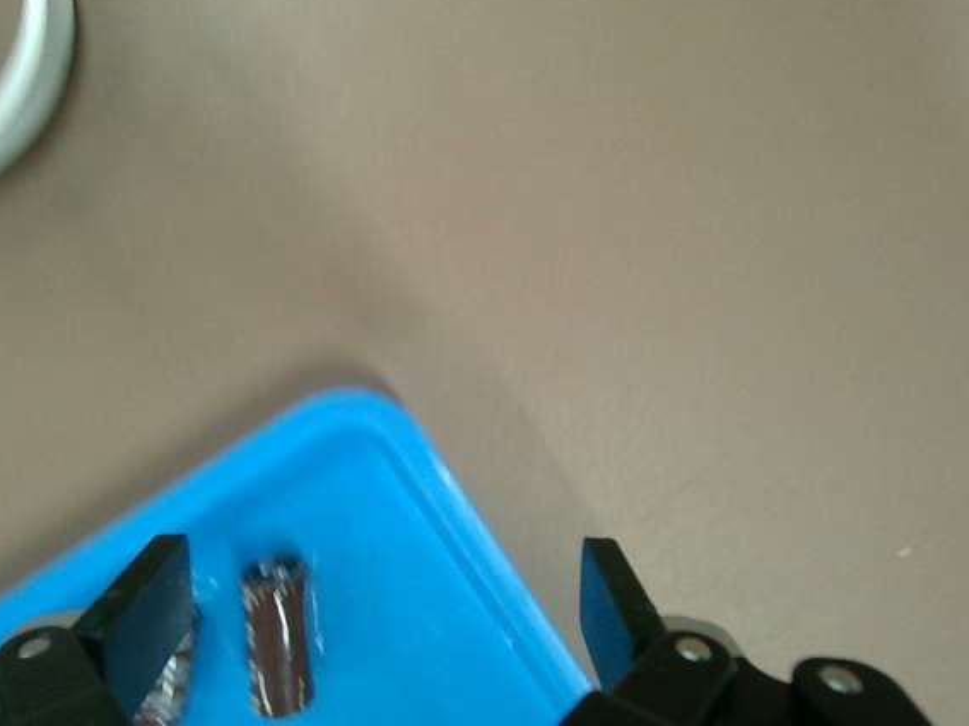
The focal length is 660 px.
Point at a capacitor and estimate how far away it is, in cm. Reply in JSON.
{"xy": [281, 655], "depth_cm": 27.2}
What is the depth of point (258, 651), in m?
0.272
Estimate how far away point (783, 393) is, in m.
0.308
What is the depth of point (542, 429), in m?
0.305
